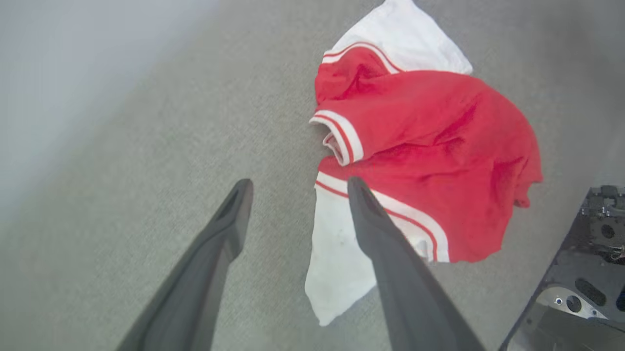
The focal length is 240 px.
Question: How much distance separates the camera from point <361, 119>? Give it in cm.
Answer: It's roughly 19.0 cm from the lens.

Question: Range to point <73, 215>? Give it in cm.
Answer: That's 27.4 cm.

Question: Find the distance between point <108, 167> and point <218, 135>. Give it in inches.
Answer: Around 5.9 in.

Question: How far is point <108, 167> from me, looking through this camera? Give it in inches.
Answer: It's 11.3 in away.

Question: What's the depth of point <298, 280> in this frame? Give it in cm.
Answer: Maybe 22.4 cm.

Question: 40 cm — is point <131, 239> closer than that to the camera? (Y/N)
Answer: Y.

